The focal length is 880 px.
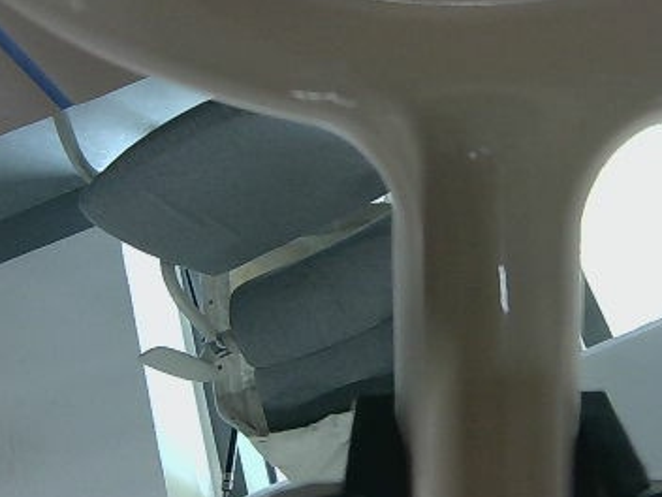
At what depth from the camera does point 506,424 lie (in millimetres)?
136

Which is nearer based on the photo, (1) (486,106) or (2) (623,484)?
(2) (623,484)

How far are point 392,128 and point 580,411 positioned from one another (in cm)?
5.5

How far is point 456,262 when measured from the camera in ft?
0.46

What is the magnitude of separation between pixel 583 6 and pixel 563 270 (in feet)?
0.24

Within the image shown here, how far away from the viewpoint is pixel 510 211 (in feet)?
0.46

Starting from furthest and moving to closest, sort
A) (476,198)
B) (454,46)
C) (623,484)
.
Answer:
(454,46), (476,198), (623,484)

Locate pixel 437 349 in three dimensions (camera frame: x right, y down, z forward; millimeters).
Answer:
(17, 16, 138)

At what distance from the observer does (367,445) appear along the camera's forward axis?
5.30 inches

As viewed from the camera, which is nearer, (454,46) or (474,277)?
(474,277)

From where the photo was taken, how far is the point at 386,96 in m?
0.14

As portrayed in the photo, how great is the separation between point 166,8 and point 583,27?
3.20 inches

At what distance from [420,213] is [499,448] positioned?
3.9cm

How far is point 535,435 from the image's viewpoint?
0.14 meters

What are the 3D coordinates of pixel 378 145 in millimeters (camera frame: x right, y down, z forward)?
(8, -17, 145)

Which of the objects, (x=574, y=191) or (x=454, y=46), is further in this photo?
(x=454, y=46)

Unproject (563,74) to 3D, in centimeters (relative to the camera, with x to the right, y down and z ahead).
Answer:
(4.1, -3.1, 15.2)

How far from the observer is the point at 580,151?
139 millimetres

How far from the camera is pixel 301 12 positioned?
17.7cm

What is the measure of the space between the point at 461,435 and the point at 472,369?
0.01 metres

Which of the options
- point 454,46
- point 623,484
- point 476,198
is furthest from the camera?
point 454,46

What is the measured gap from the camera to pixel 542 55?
161 mm
